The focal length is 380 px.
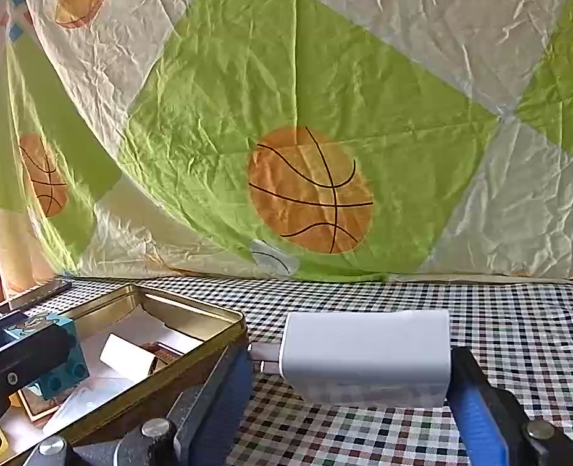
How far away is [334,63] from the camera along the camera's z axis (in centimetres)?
41.2

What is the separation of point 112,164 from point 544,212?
2.056ft

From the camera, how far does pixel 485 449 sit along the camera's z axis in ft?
0.227

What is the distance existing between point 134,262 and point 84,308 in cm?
22.7

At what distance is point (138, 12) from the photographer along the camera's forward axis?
0.474 metres

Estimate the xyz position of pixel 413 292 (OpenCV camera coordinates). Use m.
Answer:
(0.154, 0.073, 0.441)

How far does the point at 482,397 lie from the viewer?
79 millimetres

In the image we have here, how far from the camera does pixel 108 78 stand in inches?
20.16

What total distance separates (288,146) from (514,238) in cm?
29.5

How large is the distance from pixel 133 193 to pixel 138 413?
417mm

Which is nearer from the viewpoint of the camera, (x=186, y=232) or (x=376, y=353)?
(x=376, y=353)

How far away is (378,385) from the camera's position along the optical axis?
0.095 m

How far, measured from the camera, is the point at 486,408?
7.4 centimetres

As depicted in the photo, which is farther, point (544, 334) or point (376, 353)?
point (544, 334)

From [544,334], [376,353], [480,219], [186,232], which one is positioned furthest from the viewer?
[186,232]

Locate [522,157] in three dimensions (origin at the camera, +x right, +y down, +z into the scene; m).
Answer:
(0.265, -0.090, 0.367)

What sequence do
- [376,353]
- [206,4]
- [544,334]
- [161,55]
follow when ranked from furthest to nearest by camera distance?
[161,55]
[206,4]
[544,334]
[376,353]

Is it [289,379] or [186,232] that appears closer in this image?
[289,379]

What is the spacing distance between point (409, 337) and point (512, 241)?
1.250 ft

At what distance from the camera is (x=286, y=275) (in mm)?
525

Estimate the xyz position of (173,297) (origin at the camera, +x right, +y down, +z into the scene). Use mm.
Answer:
(-121, 66, 387)

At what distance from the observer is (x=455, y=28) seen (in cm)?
35.8
